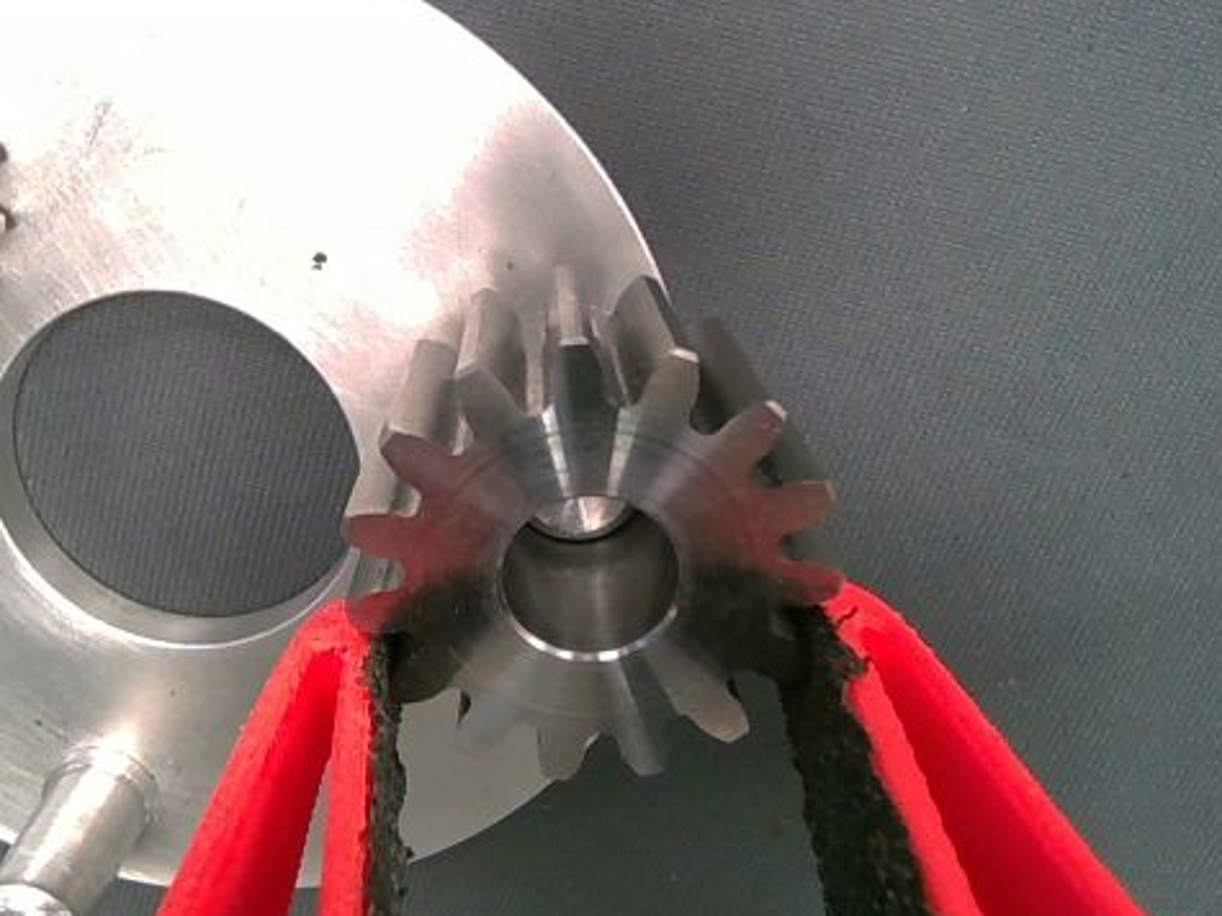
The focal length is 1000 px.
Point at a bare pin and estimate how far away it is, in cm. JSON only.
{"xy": [60, 881], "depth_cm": 12.4}
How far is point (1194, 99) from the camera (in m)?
0.117
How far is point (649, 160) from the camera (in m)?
0.121
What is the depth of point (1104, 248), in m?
0.122
